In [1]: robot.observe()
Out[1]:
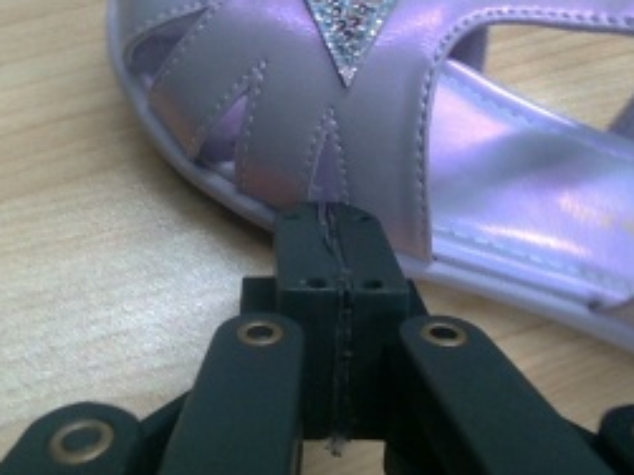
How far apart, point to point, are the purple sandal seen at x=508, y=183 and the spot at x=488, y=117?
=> 1.7 cm
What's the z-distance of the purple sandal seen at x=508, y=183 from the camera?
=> 12.8 cm
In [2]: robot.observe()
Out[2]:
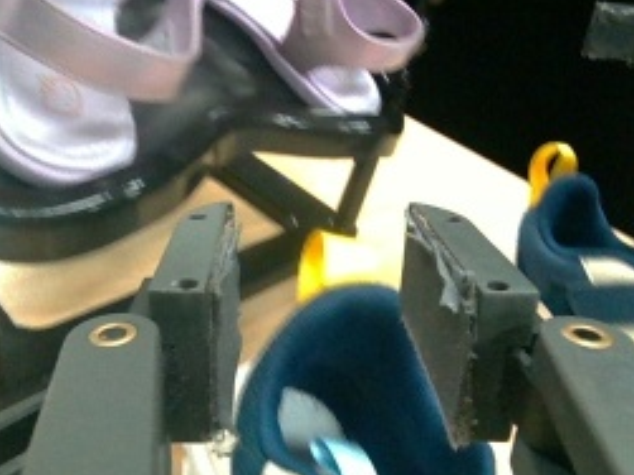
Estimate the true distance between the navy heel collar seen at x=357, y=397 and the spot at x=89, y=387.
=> 13.2 cm
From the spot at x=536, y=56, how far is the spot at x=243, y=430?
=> 111.9 cm
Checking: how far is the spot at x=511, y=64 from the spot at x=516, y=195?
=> 67.5 cm
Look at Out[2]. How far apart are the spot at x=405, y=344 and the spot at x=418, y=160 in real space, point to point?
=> 40.2 cm
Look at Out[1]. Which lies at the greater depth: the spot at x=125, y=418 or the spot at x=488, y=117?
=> The spot at x=488, y=117
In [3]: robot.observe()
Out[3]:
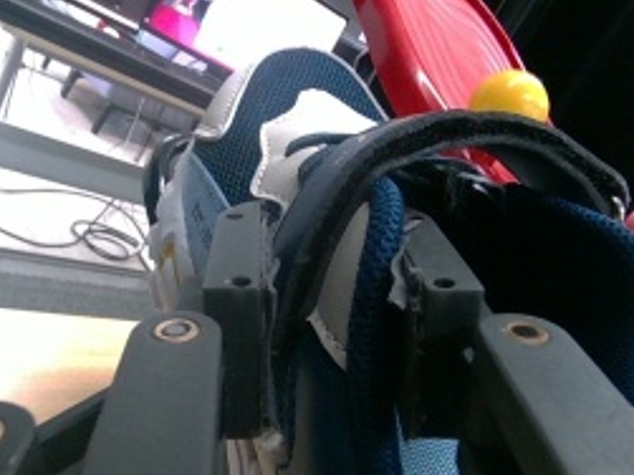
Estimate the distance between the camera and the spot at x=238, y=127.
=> 16.8 cm
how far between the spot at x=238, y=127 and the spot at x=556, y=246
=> 9.9 cm
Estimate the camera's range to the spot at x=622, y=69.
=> 145.8 cm
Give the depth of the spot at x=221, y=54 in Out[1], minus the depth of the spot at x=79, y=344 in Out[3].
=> -39.0 cm
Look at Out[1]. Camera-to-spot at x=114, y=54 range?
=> 11.4 cm
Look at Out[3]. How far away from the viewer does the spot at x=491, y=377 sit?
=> 7.1 cm
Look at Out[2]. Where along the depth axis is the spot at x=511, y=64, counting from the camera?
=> 112.9 cm
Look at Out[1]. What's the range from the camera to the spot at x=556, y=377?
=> 12.7 cm
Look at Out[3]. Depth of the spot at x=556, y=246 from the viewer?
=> 10.9 cm
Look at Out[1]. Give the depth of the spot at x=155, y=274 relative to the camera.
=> 11.2 cm
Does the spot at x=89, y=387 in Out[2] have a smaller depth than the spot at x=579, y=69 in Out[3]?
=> Yes
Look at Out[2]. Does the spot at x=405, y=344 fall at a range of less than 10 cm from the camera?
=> No
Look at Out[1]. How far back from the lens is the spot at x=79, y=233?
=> 11.2 cm
